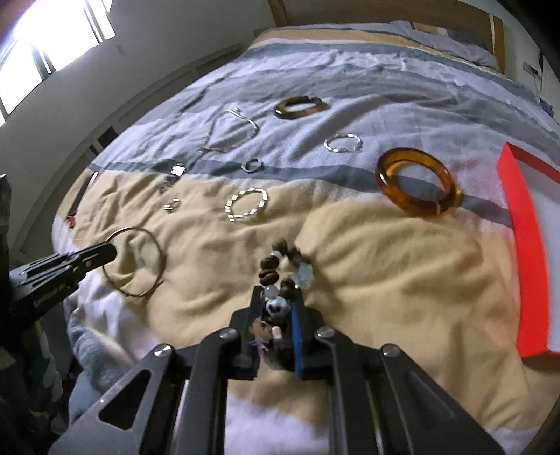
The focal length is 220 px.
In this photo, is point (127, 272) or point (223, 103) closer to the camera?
point (127, 272)

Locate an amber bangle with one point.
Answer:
(417,186)

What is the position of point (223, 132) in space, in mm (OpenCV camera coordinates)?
(-80, -152, 286)

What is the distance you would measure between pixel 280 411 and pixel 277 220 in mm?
135

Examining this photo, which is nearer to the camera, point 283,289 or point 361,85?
point 283,289

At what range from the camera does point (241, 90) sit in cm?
41.1

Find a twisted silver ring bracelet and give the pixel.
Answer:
[247, 205]

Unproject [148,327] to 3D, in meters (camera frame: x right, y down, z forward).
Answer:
(-0.106, 0.076, 0.142)

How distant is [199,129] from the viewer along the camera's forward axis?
0.327 meters

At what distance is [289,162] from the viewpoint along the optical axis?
0.209 metres

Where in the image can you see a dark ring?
(253, 165)

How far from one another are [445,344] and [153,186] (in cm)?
34.6

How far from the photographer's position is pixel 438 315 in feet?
0.287

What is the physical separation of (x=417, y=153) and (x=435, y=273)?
122 mm

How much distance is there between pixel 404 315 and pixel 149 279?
20.6cm

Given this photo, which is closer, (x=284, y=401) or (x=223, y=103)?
(x=284, y=401)

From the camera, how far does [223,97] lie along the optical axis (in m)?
0.415

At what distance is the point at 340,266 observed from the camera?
131 mm

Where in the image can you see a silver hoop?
[343,144]

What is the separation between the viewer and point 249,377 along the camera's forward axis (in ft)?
0.203

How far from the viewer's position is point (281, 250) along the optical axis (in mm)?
140

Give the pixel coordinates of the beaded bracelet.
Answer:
[277,270]
